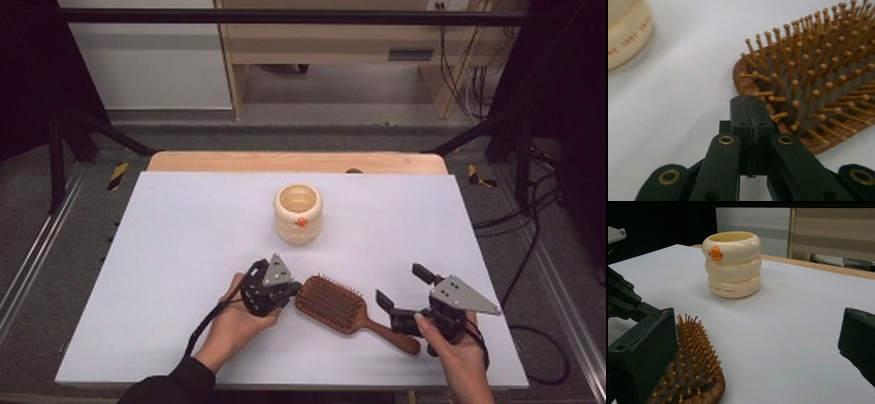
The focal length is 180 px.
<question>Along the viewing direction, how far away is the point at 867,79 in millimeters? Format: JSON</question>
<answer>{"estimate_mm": 113}</answer>
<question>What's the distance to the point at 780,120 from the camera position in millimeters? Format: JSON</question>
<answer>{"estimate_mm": 102}</answer>
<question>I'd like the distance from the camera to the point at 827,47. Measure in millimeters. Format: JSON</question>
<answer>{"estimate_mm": 109}</answer>
